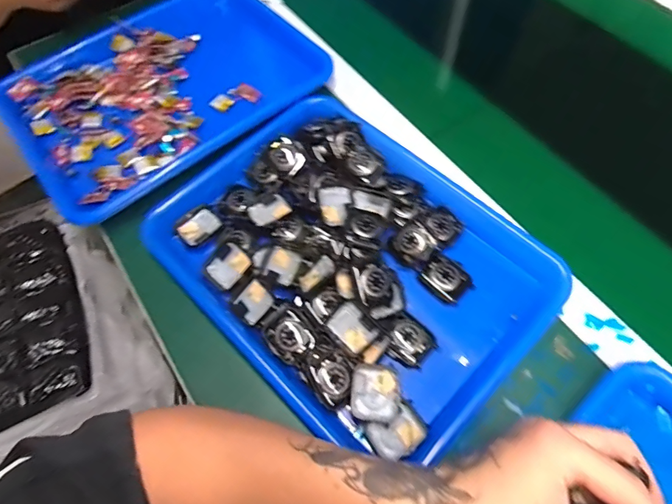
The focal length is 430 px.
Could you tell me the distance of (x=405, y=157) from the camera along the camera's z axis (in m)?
0.449

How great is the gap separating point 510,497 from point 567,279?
0.670ft

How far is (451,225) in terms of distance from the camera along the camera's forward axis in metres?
0.408

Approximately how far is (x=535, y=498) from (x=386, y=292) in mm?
188

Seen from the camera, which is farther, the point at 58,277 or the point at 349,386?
the point at 58,277

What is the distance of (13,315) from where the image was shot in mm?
499

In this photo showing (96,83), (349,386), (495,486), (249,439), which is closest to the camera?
(495,486)

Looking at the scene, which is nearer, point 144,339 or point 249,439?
point 249,439

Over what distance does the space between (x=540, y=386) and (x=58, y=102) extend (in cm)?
58.1

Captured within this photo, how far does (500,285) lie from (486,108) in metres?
0.268

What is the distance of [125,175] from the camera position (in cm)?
45.9

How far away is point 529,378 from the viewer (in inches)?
14.07

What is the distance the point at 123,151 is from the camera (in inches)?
18.61

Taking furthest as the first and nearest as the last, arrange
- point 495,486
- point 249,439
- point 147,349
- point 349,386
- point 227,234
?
1. point 147,349
2. point 227,234
3. point 349,386
4. point 249,439
5. point 495,486

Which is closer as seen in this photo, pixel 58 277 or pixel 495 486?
pixel 495 486

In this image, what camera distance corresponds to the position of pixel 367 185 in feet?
1.387

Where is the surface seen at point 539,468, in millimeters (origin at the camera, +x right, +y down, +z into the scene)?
(104, 111, 223)

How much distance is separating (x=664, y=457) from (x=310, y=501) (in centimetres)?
26.9

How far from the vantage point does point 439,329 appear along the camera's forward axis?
0.374 metres

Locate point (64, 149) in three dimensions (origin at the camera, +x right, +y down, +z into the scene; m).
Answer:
(-0.298, -0.113, 0.478)

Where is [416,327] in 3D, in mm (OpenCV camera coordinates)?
(69, 64, 370)

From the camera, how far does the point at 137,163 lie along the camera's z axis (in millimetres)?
465

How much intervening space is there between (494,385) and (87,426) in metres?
0.302
